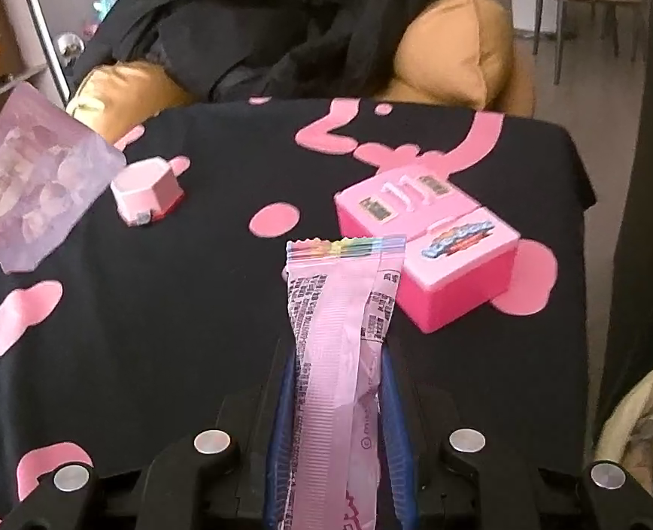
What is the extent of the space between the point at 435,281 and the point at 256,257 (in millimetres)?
153

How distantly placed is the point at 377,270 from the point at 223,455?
2.72 inches

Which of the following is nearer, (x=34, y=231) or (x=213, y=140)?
(x=34, y=231)

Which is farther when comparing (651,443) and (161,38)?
(161,38)

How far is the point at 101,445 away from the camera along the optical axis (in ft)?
0.788

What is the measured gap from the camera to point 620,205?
3.778 ft

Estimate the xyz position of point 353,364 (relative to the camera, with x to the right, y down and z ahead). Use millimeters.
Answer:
(7, 24, 111)

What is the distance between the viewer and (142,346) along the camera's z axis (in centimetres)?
29.6

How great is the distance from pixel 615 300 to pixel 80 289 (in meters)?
0.894

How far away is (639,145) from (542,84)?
4.341 ft

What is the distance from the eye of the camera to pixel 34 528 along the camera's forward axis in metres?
0.055

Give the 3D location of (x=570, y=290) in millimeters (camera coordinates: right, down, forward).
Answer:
(163, 19, 281)

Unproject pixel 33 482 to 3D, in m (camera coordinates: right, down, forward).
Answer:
(-0.173, 0.131, 0.213)

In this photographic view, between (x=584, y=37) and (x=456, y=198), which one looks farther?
(x=584, y=37)

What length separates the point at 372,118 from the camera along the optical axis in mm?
500

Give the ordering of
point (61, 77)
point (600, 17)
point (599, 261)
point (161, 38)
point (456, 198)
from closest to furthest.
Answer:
point (456, 198) → point (161, 38) → point (599, 261) → point (61, 77) → point (600, 17)

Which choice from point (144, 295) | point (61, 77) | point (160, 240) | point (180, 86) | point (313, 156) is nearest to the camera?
point (144, 295)

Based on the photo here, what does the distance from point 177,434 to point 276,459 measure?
0.622 feet

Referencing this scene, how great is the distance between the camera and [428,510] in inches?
2.65

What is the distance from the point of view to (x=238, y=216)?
39.5cm

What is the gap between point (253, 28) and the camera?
0.624 meters

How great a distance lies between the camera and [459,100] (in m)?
0.504

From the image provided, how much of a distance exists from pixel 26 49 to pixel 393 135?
1859 millimetres
